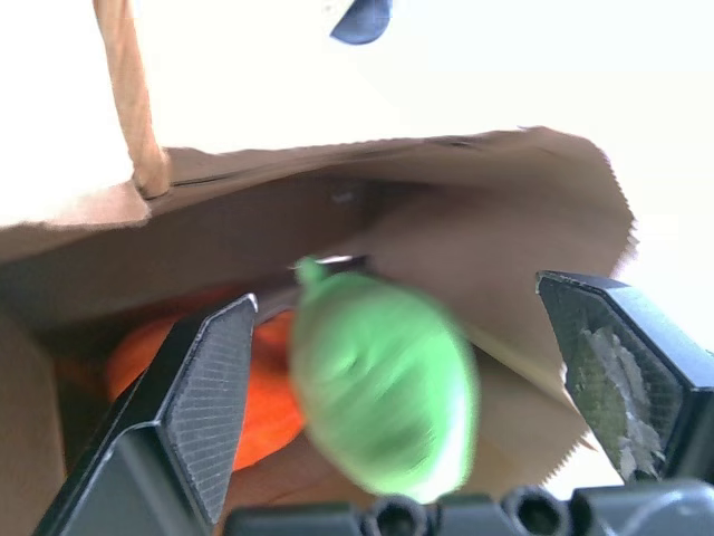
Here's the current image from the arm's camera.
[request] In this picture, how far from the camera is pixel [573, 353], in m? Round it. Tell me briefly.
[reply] Seen from the camera, pixel [573, 353] lies at a depth of 0.09 meters.
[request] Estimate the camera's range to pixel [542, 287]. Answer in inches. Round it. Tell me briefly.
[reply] The distance between the lens and pixel [542, 287] is 4 inches.
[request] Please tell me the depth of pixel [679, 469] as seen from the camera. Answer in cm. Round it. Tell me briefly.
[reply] The distance between the lens and pixel [679, 469] is 7 centimeters.
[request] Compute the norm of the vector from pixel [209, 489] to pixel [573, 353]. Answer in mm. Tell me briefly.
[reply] The straight-line distance between pixel [209, 489] and pixel [573, 353] is 74 millimeters.
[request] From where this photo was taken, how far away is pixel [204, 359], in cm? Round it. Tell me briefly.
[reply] Along the camera's viewing axis, pixel [204, 359] is 7 centimeters out.
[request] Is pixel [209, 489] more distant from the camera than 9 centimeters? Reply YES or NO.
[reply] NO.
